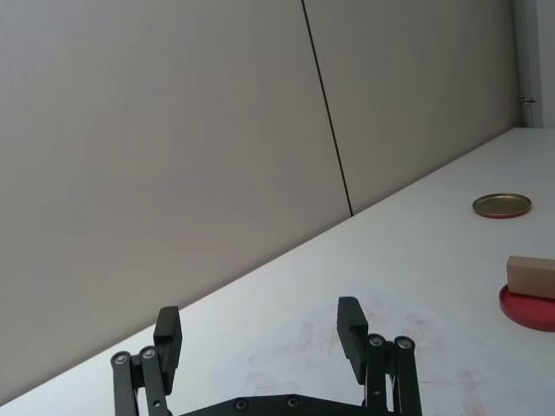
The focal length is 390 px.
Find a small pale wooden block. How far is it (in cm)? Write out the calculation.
Pixel: (529, 274)
Endpoints: (529, 295), (533, 258)
Size in pixels = sqrt((533 - 529)**2 + (295 - 258)**2) = 37 px
Real size ~ 3.4 cm
Depth = focal length * real size / size in pixels = 390 * 3.4 / 37 = 35.8 cm
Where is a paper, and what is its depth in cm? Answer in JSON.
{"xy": [471, 387], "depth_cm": 28.8}
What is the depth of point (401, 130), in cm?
66.0
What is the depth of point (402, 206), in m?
0.609
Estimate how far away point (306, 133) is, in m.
0.571
